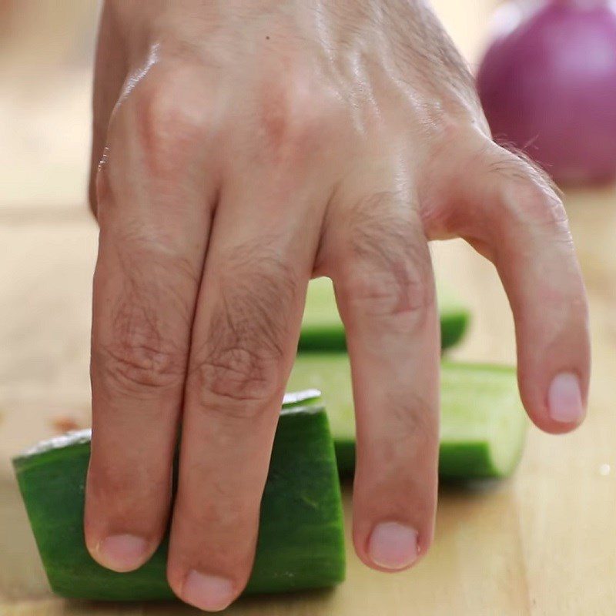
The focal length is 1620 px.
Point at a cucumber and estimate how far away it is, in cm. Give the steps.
Location: (281, 518)
Opposite edges: (31, 525), (339, 504)
Apparent span = √((339 − 31)² + (525 − 504)²) = 309 px
Real span ≈ 6.7 cm
Depth = focal length × real span / apparent span = 1620 × 6.7 / 309 = 35.1 cm
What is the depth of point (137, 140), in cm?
33.0
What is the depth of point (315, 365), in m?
0.44
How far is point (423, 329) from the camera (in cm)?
31.6
